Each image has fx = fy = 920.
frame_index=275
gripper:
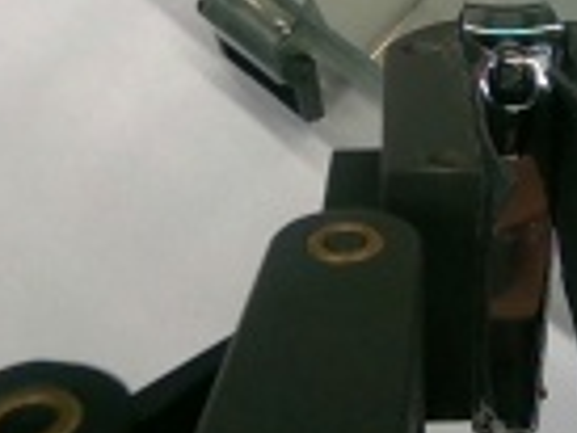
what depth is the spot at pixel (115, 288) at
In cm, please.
20.4 centimetres
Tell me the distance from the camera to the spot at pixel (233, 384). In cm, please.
6.1 centimetres
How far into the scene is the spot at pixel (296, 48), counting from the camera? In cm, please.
17.2 centimetres
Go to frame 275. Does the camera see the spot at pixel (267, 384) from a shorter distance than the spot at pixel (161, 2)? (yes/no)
Yes
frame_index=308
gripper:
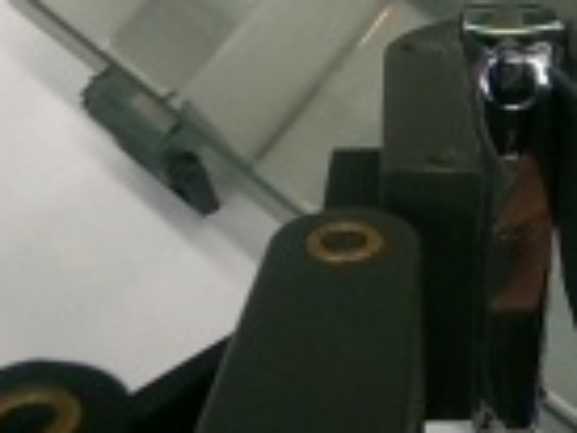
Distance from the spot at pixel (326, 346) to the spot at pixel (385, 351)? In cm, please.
0.4 centimetres
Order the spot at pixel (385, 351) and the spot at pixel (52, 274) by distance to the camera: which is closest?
The spot at pixel (385, 351)
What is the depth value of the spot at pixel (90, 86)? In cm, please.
17.6 centimetres
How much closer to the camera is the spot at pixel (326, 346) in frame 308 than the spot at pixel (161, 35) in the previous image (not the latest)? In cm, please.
15.1 centimetres
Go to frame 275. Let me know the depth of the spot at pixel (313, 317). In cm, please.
6.6 centimetres
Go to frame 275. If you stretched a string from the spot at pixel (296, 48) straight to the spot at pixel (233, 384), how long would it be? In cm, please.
11.8 centimetres
